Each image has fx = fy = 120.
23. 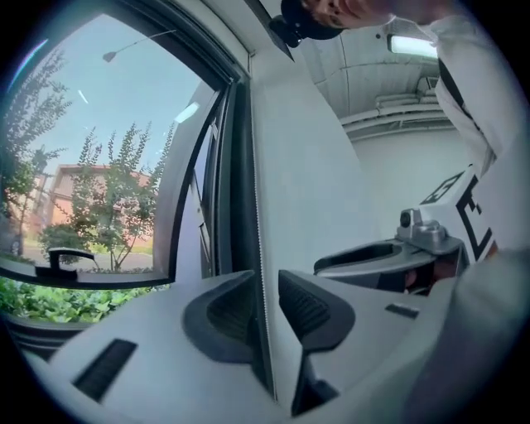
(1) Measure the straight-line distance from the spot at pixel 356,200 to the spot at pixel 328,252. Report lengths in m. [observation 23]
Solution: 0.107
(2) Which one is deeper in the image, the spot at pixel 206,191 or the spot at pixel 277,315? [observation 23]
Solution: spot at pixel 206,191
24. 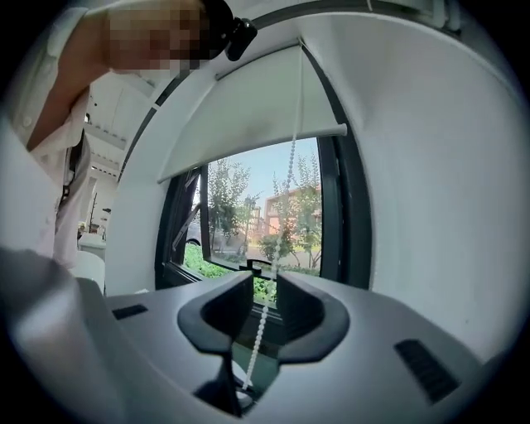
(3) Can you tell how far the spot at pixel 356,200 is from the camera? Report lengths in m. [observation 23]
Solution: 0.191
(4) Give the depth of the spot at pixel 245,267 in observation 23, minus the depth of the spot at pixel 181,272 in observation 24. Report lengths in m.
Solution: -0.185
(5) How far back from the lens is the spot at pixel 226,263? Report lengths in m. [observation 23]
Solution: 0.215
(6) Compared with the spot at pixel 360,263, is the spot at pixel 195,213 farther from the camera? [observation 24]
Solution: yes
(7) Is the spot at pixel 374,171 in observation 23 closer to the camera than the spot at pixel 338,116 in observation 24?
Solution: no
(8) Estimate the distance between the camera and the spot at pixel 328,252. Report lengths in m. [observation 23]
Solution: 0.200
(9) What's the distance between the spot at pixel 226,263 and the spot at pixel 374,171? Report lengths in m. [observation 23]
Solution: 2.154
